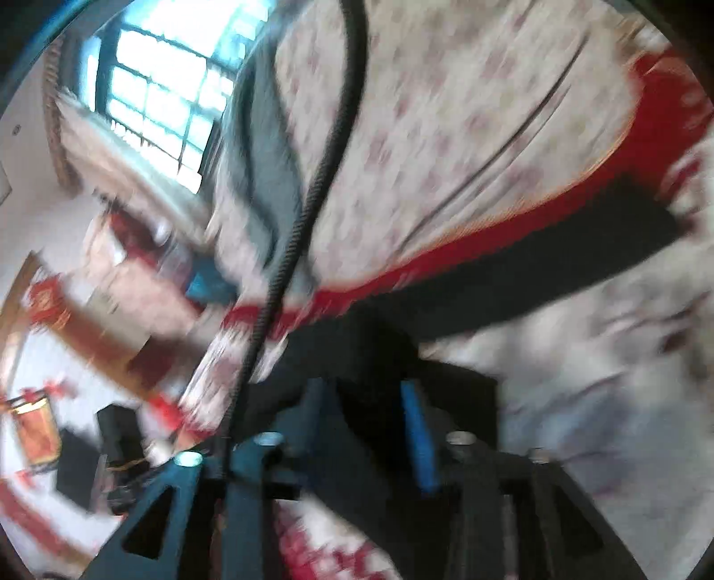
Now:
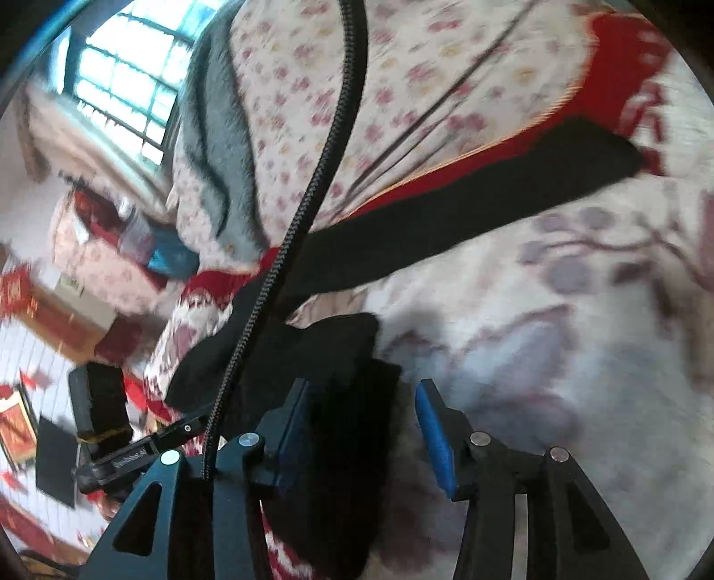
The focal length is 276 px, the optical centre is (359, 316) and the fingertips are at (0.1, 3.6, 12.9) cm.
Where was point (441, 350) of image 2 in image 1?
[522, 412]
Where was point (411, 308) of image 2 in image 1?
[497, 370]
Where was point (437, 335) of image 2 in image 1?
[519, 398]
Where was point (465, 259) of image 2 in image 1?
[539, 330]
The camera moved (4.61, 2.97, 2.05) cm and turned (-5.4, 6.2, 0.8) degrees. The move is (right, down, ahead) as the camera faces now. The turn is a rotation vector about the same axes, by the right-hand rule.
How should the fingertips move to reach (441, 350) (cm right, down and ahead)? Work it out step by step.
Same point in image 1: (522, 412)
Lens distortion: too large to triangulate
Depth: about 15.2 cm
Right of the camera: about 4.7 cm
Down from the camera: about 2.0 cm
From the fingertips = (right, down, depth) - fingertips = (4.7, 2.0, 15.2) - (0.1, 3.6, 12.9) = (4.6, -1.6, 2.3) cm
Between the fingers? no
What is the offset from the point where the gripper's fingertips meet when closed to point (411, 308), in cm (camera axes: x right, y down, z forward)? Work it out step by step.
Same point in image 1: (497, 370)
Lens distortion: too large to triangulate
Depth: about 18.3 cm
Right of the camera = (x - centre x) * depth / focal length = (411 - 359) * 18.3 / 276 = 3.4 cm
Down from the camera = (y - centre y) * depth / focal length = (308 - 316) * 18.3 / 276 = -0.5 cm
From the fingertips = (right, down, depth) - fingertips = (3.4, -0.5, 18.3) - (0.1, 3.6, 12.9) = (3.3, -4.1, 5.4) cm
Between the fingers? no
